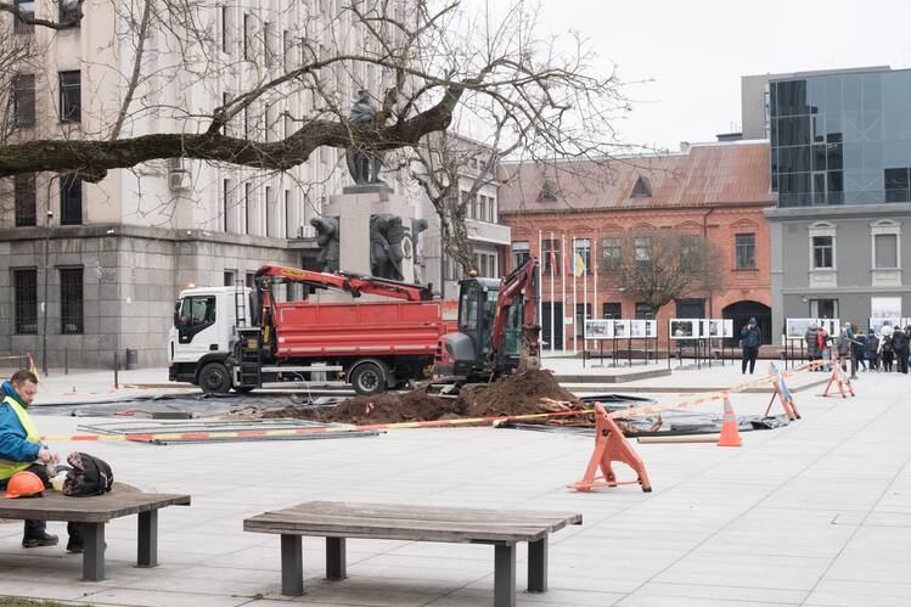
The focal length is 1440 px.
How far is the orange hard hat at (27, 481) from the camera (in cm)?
963.3
